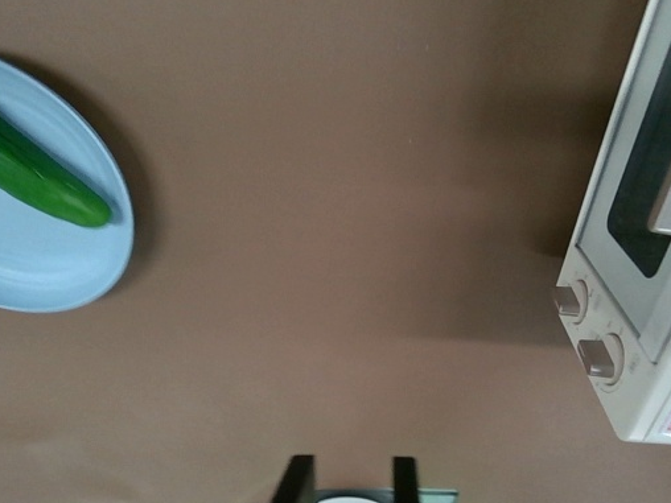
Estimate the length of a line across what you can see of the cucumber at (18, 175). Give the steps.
Real size ~ 4.2 cm
Opposite edges: (5, 192), (40, 149)
Size in pixels = sqrt((40 - 5)**2 + (192 - 149)**2) = 55 px
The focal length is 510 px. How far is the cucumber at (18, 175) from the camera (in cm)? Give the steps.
Distance = focal length * real size / size in pixels = 510 * 4.2 / 55 = 38.9 cm
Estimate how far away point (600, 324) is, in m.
0.377
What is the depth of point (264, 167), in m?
0.431
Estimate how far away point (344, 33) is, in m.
0.378
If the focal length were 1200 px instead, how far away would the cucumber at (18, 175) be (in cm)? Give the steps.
Distance = focal length * real size / size in pixels = 1200 * 4.2 / 55 = 91.6 cm
